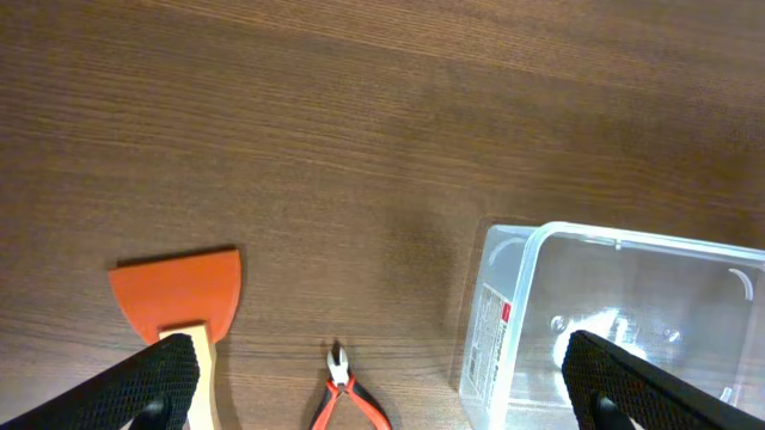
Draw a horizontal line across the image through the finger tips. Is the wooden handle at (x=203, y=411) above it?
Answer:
No.
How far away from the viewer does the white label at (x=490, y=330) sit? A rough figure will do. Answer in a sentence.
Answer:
The camera is 28 cm from the white label at (x=490, y=330).
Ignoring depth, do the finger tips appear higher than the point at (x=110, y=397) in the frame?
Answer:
Yes.
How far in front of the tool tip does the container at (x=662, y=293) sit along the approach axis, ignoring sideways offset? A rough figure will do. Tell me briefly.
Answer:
Still 23 cm.
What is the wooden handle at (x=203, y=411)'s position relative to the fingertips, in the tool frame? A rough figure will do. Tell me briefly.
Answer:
Approximately 14 cm left, 20 cm down and 13 cm forward.
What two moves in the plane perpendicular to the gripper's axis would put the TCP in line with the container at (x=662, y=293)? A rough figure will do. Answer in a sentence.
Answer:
The alignment correction needed for the container at (x=662, y=293) in the gripper frame is 27 cm right and 16 cm down.
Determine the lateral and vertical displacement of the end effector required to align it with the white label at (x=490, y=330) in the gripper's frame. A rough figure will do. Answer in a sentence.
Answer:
The alignment correction needed for the white label at (x=490, y=330) in the tool frame is 8 cm right and 13 cm down.
